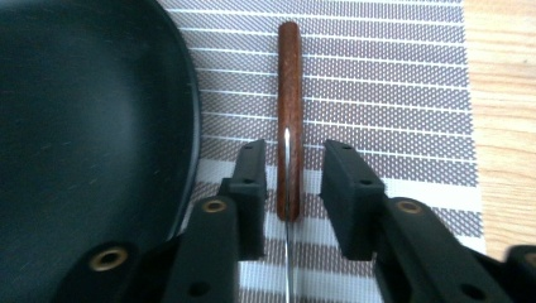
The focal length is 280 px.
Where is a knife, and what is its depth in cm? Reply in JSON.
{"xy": [288, 106], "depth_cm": 12.5}
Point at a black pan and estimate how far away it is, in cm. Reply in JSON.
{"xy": [89, 126], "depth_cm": 13.8}
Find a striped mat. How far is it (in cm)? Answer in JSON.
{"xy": [393, 82], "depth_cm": 14.1}
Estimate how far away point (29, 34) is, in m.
0.151
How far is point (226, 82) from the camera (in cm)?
14.8
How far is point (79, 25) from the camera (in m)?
0.148
